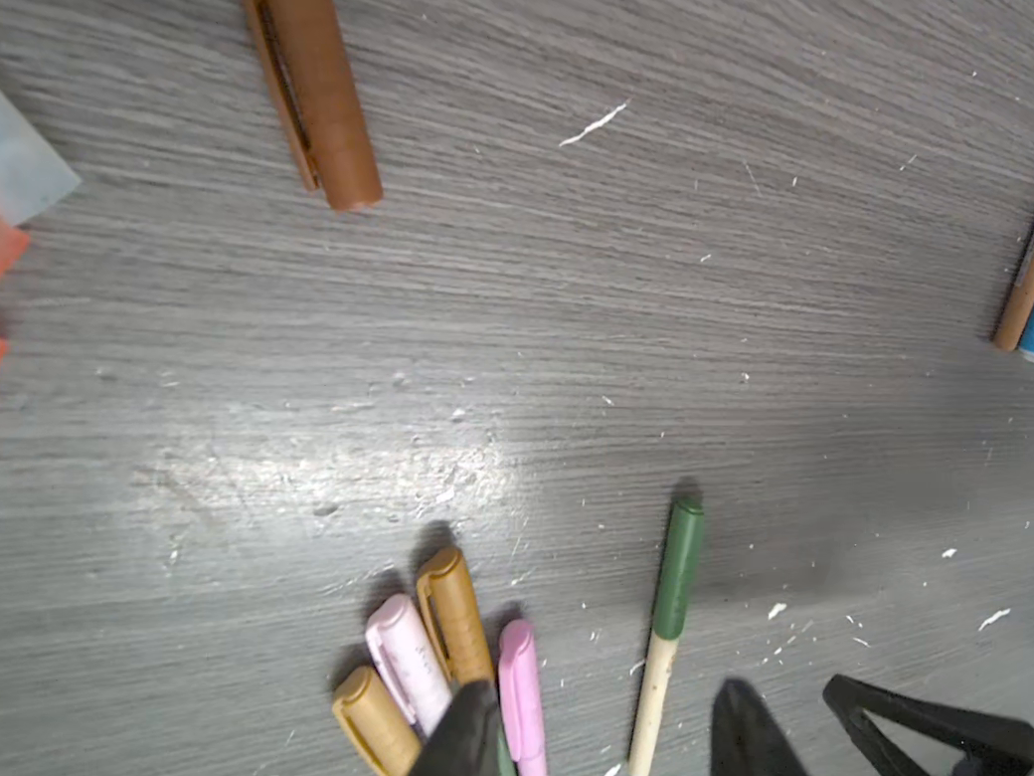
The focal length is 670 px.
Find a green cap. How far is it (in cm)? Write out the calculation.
Pixel: (685, 516)
Opposite edges: (667, 639), (691, 498)
Apparent span = sqrt((691 - 667)**2 + (639 - 498)**2) = 143 px
Real span ~ 5.9 cm
Depth = focal length * real span / apparent span = 670 * 5.9 / 143 = 27.6 cm
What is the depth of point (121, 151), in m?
0.143
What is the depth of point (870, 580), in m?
0.359
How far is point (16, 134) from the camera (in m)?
0.126
